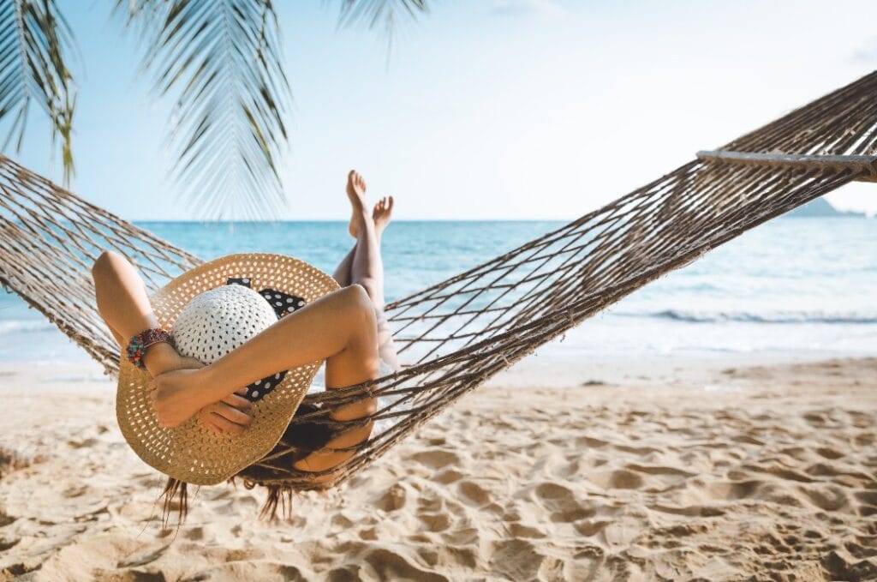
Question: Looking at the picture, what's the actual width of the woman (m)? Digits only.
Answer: 0.47

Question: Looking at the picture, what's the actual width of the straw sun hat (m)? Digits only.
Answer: 0.45

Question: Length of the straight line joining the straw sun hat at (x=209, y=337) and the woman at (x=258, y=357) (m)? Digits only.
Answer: 0.13

